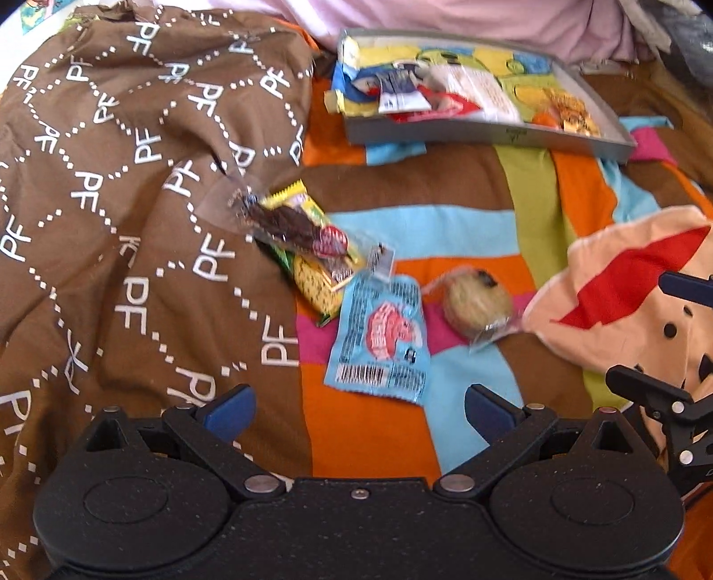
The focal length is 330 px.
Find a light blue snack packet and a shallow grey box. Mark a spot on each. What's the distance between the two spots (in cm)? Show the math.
Light blue snack packet: at (379, 355), depth ≈ 20.3 cm
Shallow grey box: at (615, 143), depth ≈ 25.7 cm
Offset across the image ≈ 34.6 cm
Depth offset = 25.7 - 20.3 = 5.4 cm
Total distance = sqrt(offset across the image^2 + depth offset^2) = sqrt(34.6^2 + 5.4^2) = 35.0 cm
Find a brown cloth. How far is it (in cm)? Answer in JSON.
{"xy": [124, 118], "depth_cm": 19.9}
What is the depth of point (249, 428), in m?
0.156
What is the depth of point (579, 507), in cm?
4.6
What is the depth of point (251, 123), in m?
0.233
